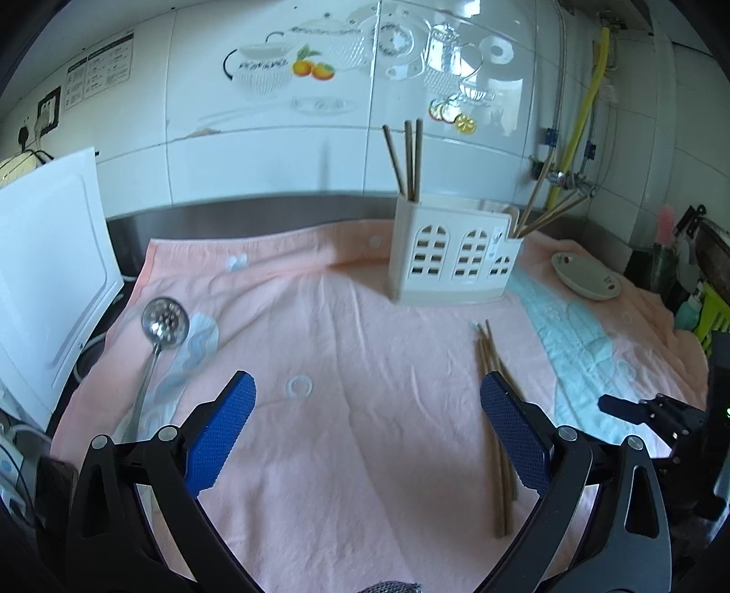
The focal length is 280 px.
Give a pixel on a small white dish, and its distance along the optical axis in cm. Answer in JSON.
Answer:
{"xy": [586, 275], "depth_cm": 50.7}

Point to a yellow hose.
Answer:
[586,111]

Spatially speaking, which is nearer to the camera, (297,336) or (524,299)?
(297,336)

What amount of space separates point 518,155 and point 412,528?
621mm

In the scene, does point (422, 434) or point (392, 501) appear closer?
point (392, 501)

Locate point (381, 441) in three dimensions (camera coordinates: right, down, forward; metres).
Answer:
(0.012, 0.126, 0.218)

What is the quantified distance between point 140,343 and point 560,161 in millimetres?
841

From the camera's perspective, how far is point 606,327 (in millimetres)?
373

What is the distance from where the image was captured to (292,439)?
209 mm

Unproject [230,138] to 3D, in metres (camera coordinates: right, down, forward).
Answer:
(-0.210, -0.238, 0.342)

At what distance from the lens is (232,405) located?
88 millimetres

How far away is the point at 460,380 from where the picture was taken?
28.1 centimetres

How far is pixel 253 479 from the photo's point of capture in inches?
6.78

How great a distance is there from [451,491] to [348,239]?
371mm

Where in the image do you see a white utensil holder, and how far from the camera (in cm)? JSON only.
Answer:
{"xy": [452, 252], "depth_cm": 35.0}

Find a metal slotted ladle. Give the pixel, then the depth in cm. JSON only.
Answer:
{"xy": [162, 328], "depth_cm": 26.4}

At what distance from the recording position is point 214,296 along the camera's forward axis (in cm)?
35.4

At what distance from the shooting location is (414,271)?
14.25 inches

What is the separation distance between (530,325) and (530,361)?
0.083 m

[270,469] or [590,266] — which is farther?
[590,266]

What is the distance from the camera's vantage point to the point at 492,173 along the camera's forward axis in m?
0.481

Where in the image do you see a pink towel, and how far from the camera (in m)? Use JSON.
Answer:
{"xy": [347, 346], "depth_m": 0.310}
